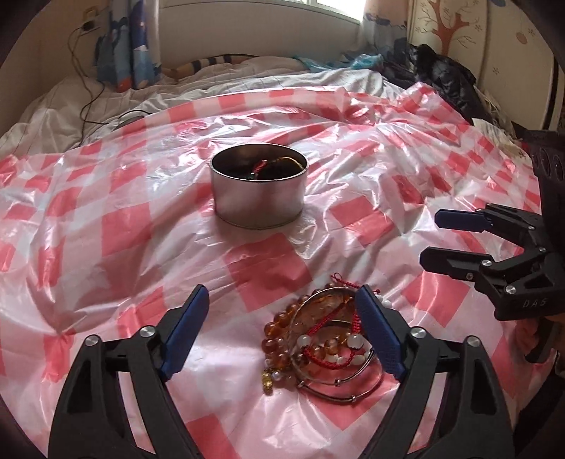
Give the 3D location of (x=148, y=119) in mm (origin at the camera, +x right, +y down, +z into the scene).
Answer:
(-291, -243, 368)

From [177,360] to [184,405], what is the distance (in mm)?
63

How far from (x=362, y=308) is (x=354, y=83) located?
2.828 feet

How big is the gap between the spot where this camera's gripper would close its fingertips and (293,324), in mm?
33

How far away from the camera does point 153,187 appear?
0.708 ft

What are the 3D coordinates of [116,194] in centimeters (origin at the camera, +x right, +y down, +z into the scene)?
(-19.7, -4.3, 20.3)

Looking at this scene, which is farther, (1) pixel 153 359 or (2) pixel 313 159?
(2) pixel 313 159

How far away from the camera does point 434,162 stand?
12.82 inches

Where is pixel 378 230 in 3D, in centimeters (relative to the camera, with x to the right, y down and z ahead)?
(9.8, -0.1, 20.5)

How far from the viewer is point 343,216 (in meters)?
0.212

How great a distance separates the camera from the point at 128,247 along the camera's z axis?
163 millimetres

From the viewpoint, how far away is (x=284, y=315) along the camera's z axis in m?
0.145

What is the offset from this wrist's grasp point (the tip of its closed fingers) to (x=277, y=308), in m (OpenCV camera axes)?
(-0.002, 0.022, 0.024)

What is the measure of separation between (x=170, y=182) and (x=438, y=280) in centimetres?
29.6

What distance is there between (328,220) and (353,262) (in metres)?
0.049

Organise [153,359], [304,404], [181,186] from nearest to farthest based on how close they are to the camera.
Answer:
[153,359] < [304,404] < [181,186]

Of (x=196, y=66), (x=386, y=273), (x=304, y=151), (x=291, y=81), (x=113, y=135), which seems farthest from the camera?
(x=196, y=66)

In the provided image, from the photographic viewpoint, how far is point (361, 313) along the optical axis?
10.1cm

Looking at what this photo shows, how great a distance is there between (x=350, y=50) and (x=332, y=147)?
120.3 cm

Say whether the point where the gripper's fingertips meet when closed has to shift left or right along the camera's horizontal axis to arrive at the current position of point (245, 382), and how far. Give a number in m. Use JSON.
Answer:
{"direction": "left", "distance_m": 0.022}

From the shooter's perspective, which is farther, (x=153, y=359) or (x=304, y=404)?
(x=304, y=404)

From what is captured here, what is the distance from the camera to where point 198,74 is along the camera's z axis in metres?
0.634

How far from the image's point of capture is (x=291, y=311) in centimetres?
14.8

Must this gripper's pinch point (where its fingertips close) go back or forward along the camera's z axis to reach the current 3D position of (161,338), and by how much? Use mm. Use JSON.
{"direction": "back", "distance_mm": 63}

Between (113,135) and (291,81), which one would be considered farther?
(291,81)

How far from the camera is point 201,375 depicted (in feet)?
0.356

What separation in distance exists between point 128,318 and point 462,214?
0.306 m
